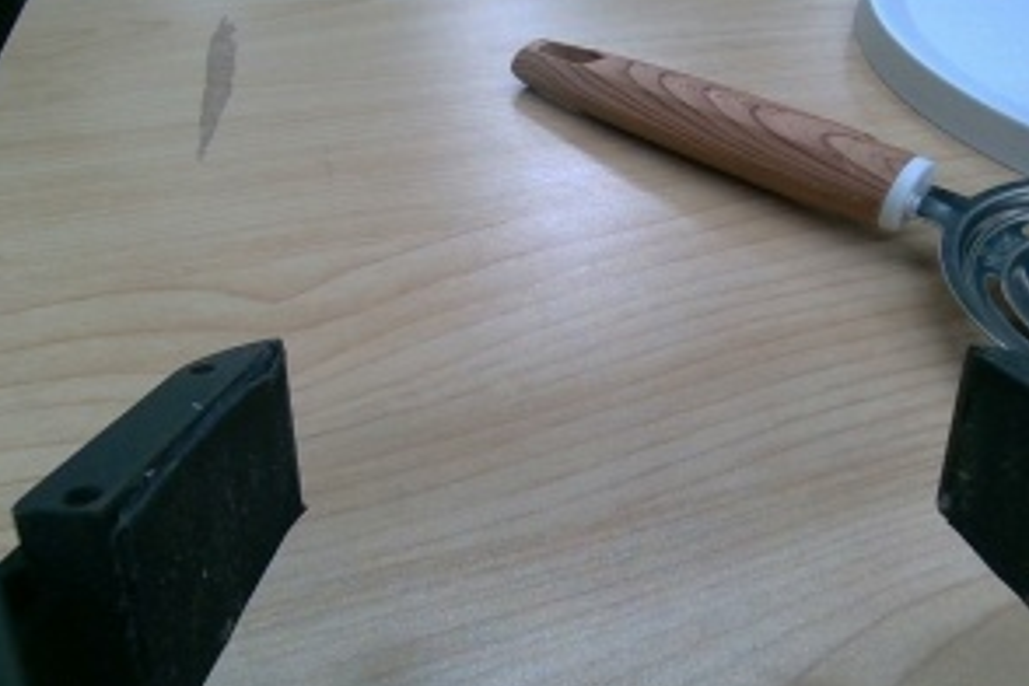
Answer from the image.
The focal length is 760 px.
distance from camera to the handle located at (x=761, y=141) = 7 inches
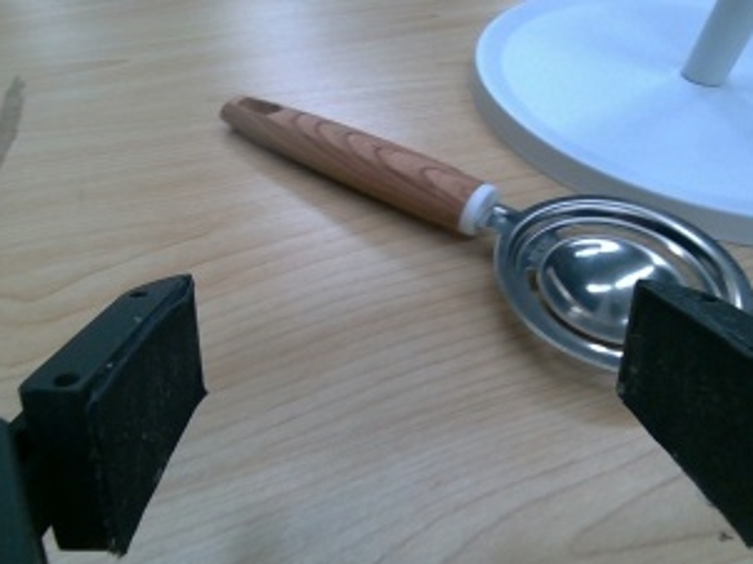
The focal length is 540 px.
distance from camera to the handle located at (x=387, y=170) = 7 inches
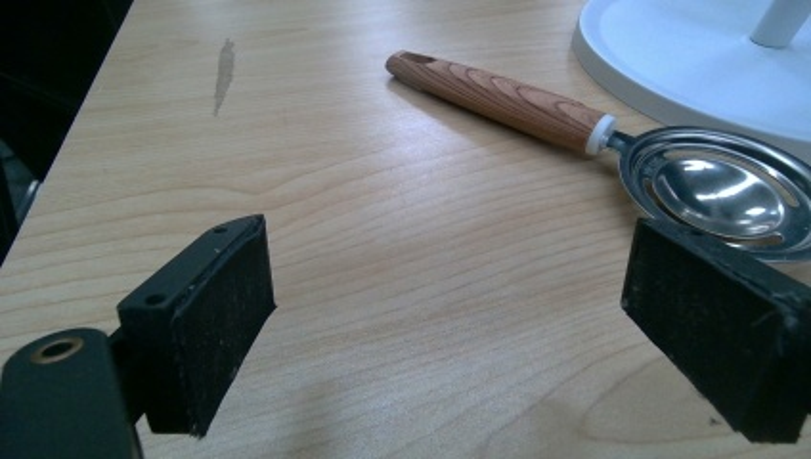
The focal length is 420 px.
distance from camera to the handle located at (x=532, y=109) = 7 inches
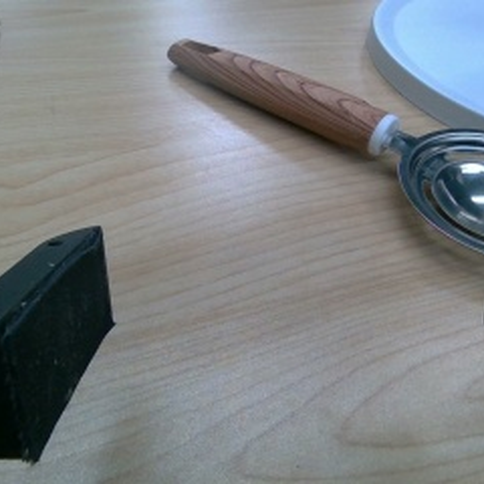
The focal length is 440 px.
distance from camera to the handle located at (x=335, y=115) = 7 inches
